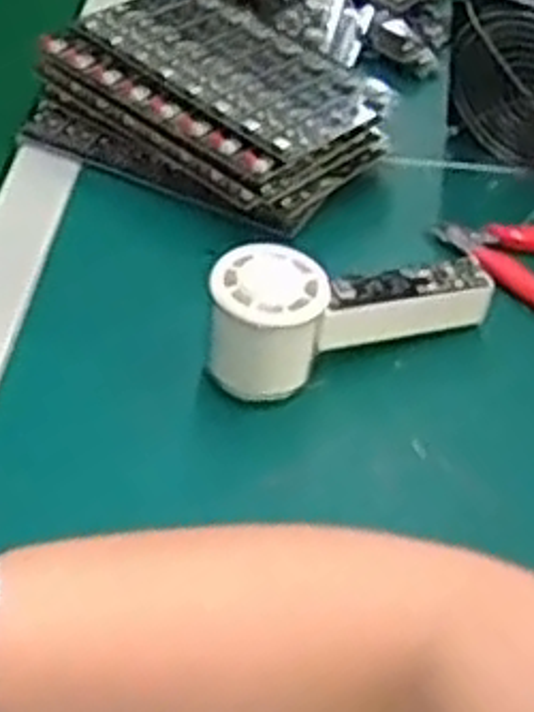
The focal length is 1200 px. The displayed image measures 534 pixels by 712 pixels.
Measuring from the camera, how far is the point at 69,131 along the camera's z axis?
29.17 inches

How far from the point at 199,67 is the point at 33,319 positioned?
19.8 centimetres

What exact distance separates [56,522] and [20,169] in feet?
0.877

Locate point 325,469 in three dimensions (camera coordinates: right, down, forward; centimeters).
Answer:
(2.9, 5.5, 58.7)

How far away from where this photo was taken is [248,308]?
56.3 cm

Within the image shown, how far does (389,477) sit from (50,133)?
1.059ft

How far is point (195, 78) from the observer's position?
71.4cm

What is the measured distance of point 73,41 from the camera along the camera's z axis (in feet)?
2.459

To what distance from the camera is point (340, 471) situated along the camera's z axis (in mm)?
586

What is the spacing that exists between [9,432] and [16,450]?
0.034 feet

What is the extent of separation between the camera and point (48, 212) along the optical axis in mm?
696

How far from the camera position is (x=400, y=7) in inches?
33.13

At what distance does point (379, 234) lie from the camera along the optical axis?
0.706 metres

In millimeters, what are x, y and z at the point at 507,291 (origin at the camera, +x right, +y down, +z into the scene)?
(131, -35, 647)

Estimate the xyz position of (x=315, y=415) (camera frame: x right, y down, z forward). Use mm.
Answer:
(24, 30, 600)

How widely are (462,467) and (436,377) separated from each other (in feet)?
0.183

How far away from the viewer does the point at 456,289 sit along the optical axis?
0.620 meters
